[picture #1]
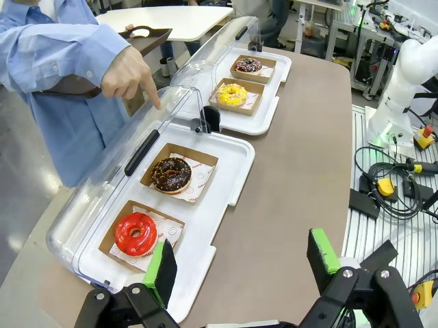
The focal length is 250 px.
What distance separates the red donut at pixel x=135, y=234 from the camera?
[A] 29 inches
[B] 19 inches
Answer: [B]
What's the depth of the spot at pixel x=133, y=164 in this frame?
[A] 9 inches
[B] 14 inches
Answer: [B]
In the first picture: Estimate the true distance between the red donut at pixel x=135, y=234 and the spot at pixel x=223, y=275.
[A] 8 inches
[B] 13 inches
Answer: [A]
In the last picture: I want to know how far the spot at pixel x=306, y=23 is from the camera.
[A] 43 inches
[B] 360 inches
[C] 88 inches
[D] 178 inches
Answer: [C]
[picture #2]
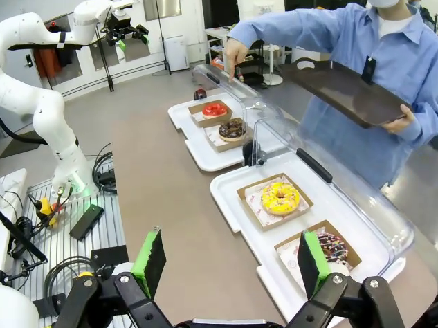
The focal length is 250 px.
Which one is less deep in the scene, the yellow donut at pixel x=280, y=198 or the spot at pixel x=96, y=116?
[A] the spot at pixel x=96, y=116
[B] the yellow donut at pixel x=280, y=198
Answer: [B]
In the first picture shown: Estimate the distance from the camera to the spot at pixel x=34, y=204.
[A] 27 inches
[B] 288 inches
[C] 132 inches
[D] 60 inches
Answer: [D]
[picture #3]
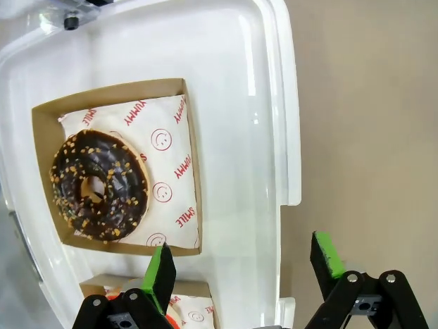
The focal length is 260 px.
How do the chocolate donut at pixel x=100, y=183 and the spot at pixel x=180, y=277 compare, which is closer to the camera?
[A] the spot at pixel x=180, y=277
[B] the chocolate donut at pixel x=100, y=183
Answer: [B]
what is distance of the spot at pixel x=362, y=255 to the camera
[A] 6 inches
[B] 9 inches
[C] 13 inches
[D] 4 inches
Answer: [B]
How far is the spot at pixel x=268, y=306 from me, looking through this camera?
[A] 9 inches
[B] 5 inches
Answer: [A]
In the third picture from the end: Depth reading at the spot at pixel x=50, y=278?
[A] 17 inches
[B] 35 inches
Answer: [A]
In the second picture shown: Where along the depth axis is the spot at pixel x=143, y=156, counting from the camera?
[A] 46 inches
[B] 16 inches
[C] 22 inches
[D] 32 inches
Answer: [D]
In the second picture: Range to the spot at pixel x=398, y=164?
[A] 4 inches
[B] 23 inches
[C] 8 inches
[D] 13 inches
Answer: [B]
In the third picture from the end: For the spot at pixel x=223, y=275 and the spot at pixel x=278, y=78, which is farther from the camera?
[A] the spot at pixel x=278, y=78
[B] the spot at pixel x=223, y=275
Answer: [A]
